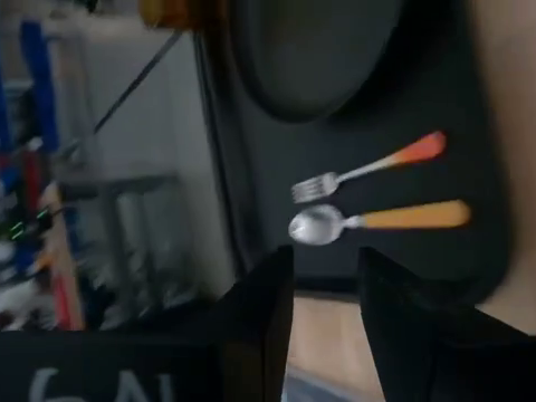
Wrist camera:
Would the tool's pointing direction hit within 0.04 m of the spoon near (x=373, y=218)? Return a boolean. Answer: False
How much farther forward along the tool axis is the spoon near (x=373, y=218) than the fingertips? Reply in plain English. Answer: 0.218 m more.
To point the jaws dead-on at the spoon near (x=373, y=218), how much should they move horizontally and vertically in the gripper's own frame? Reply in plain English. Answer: Move the gripper 0.059 m right and 0.072 m down.
